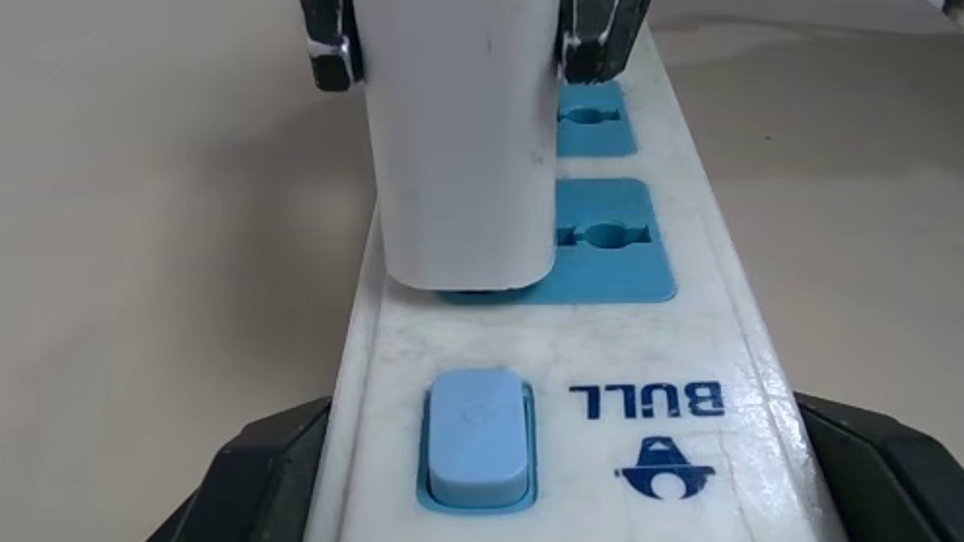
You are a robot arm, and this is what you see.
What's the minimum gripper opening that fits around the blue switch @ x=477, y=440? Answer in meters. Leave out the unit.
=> 0.011
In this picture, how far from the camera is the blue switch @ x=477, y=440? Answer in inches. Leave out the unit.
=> 3.3
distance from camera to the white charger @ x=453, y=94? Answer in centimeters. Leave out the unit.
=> 8.3
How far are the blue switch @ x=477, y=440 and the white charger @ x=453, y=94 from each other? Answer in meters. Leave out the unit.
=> 0.038
